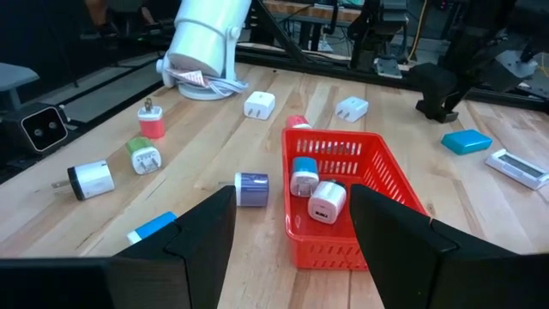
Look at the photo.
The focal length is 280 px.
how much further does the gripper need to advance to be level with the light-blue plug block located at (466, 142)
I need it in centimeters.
28.5 cm ahead.
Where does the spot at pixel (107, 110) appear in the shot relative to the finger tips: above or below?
In the shot, the spot at pixel (107, 110) is above the finger tips.
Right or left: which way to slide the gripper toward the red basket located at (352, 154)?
Hmm, right.
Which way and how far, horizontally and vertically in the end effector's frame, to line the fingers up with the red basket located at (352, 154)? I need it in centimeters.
You'd move 8.1 cm right and 6.2 cm down.
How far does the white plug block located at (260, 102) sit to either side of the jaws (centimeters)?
It comes to 3.2 cm left.
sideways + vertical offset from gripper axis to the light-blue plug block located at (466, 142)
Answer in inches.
Shift 10.5 in right and 2.8 in down.
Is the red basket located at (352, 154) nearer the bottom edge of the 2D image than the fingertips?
No.
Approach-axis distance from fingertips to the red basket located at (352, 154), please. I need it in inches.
Roughly 8.3 in.
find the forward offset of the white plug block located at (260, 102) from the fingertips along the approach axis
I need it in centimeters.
34.1 cm or so.
